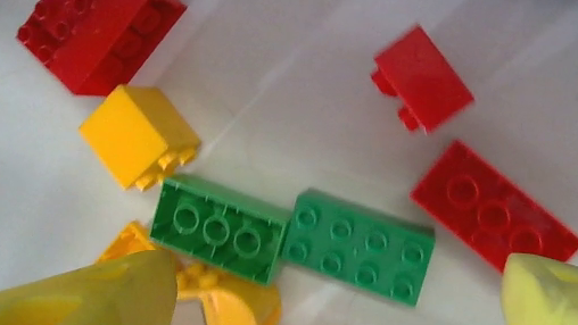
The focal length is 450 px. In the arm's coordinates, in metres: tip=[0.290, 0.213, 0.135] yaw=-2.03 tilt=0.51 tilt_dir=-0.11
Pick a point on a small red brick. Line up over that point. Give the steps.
Small red brick: pixel (421, 77)
Where the gripper would land: (386, 188)
Offset right in the picture ≈ 0.016 m
Offset up in the picture ≈ 0.046 m
Picture right, in the arm's axes = (cos(yaw), sin(yaw)) = (cos(-2.03), sin(-2.03)) = (-0.443, -0.896)
Picture up, in the arm's axes = (-sin(yaw), cos(yaw)) = (0.896, -0.443)
Move = offset right * picture right + offset up * picture up = 0.016 * (-0.443, -0.896) + 0.046 * (0.896, -0.443) = (0.034, -0.035) m
Target = tip + move = (0.290, 0.213) + (0.034, -0.035) = (0.324, 0.178) m
Distance to move = sqrt(0.034^2 + (-0.035)^2) = 0.049 m
Lined up before moving (within 0.02 m)? 0.049 >= 0.02, so no
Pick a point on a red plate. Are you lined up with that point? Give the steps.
Red plate: pixel (496, 206)
Where the gripper would land: (386, 188)
Offset right in the picture ≈ 0.046 m
Offset up in the picture ≈ -0.003 m
Picture right, in the arm's axes = (cos(yaw), sin(yaw)) = (cos(-2.03), sin(-2.03)) = (-0.443, -0.896)
Picture up, in the arm's axes = (-sin(yaw), cos(yaw)) = (0.896, -0.443)
Move = offset right * picture right + offset up * picture up = 0.046 * (-0.443, -0.896) + (-0.003) * (0.896, -0.443) = (-0.023, -0.040) m
Target = tip + move = (0.290, 0.213) + (-0.023, -0.040) = (0.267, 0.173) m
Distance to move = sqrt((-0.023)^2 + (-0.040)^2) = 0.046 m
Lined up (within 0.02 m)? 0.046 >= 0.02, so no
